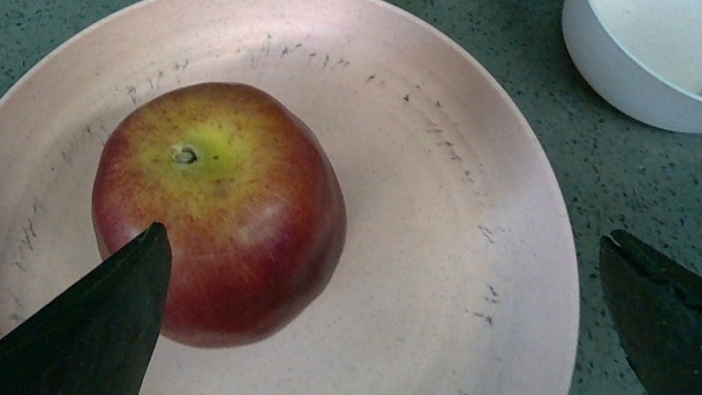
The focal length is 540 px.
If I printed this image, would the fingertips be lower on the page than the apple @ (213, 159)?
yes
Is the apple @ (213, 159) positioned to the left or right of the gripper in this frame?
left
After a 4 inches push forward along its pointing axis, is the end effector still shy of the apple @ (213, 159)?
no
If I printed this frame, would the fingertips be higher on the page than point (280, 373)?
yes
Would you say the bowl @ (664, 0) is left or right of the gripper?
right
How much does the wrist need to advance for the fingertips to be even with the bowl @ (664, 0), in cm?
18.6
